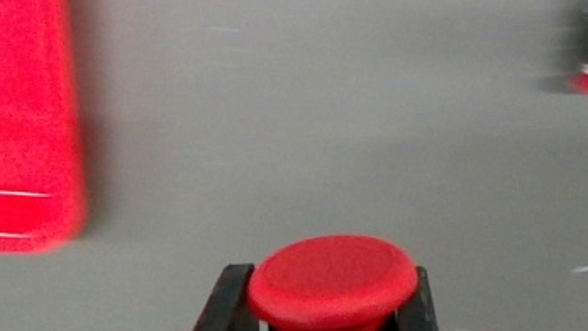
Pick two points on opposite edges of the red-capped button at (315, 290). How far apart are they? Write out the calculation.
Physical size ≈ 3.6 cm
Edge pixels: (247, 299), (415, 278)
Size in the image = sqrt((415 - 247)^2 + (299 - 278)^2) = 169 px
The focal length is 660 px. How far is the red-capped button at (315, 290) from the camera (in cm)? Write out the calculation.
Depth = focal length * physical size / size in the image = 660 * 3.6 / 169 = 14.1 cm
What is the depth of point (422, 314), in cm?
13.5
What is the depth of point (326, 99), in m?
0.391
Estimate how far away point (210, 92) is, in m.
0.388
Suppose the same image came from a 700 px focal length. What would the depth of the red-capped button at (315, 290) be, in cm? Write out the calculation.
Depth = focal length * physical size / size in the image = 700 * 3.6 / 169 = 14.9 cm
